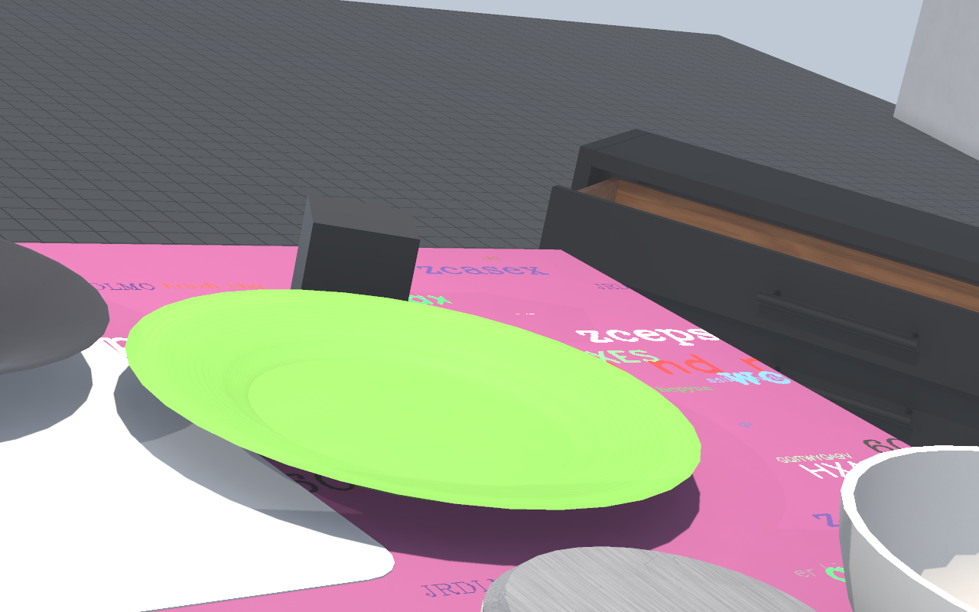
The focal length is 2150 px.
Which of the spot at 976,347 and the cube located at 356,249 is at the greater distance from the camera?
=> The spot at 976,347.
What's the depth to the plate located at 413,399?
=> 652 mm.
please estimate depth for the spot at 934,119
=> Looks like 5700 mm.
How far back from the lens is the spot at 467,397?
=> It's roughly 664 mm from the lens.
Distance to the spot at 391,67 exceeds distance to the spot at 178,403 by how much?
=> Close to 4525 mm.
How far is the spot at 391,67 from the spot at 499,88?
=> It's about 261 mm.
